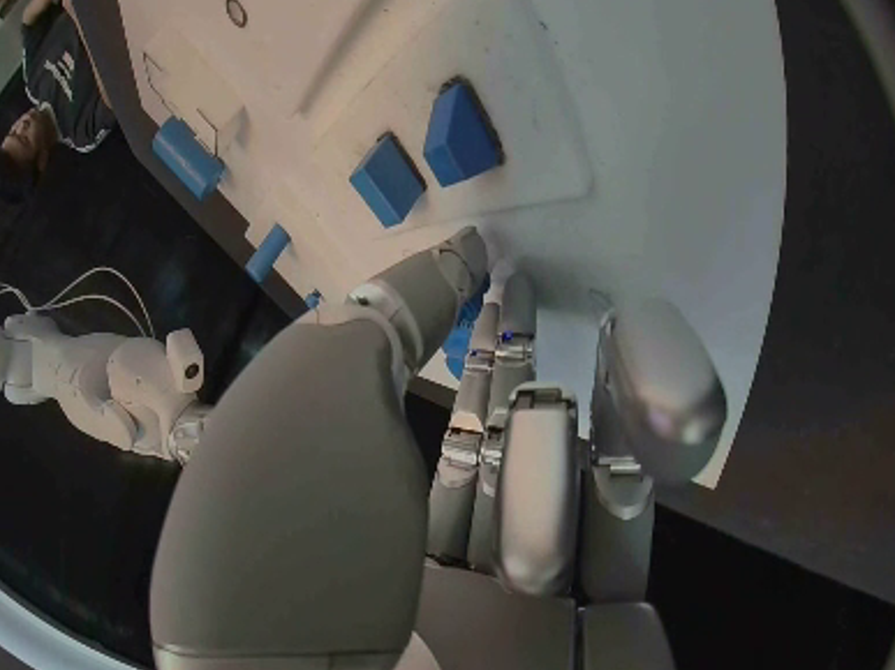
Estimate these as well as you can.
To fit around the small blue block located at (389, 183), the fingers should spread two centimetres.
The camera sees the small blue block located at (389, 183) at a depth of ten centimetres.
